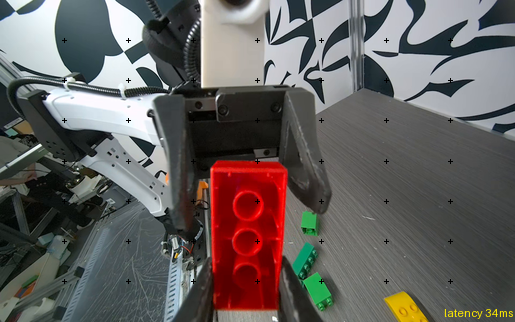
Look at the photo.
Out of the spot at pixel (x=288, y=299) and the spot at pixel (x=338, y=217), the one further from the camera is the spot at pixel (x=338, y=217).
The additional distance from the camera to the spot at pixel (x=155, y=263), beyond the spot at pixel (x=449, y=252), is 24.2 centimetres.
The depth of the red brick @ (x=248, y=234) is 8.3 centimetres.
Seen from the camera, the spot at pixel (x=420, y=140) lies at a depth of 47.2 centimetres.
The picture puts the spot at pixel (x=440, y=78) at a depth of 49.7 centimetres.
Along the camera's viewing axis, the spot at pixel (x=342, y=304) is 31.4 centimetres out.
